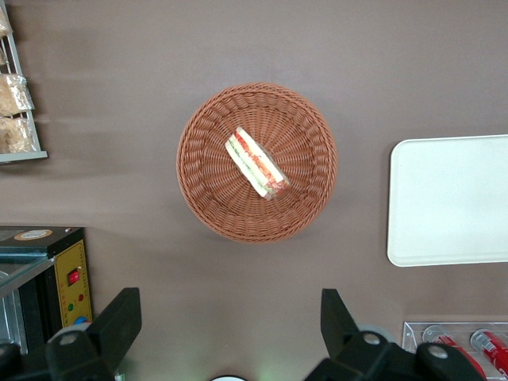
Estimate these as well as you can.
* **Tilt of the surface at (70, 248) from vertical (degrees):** 3
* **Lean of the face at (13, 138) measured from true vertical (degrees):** 74
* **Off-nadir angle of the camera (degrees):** 11
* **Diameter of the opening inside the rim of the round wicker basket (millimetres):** 274
